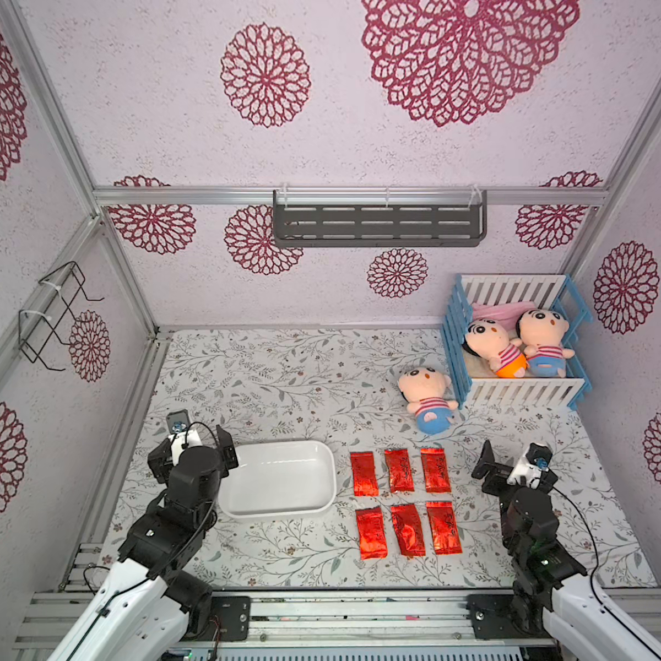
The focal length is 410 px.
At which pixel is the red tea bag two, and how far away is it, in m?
(398, 462), 0.937 m
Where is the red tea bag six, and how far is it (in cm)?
(447, 539), 84.5 cm
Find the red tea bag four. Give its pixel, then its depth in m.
(410, 533), 0.847 m
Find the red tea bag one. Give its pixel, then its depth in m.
(363, 471), 0.938 m
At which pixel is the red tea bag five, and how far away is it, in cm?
(371, 530), 84.8 cm
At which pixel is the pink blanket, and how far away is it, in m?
(509, 314), 1.119 m
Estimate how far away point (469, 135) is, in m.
0.874
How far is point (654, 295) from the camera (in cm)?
85.2
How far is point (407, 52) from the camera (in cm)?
75.5
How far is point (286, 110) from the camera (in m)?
0.834
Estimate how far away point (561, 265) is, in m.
1.121
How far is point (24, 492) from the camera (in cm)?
77.0
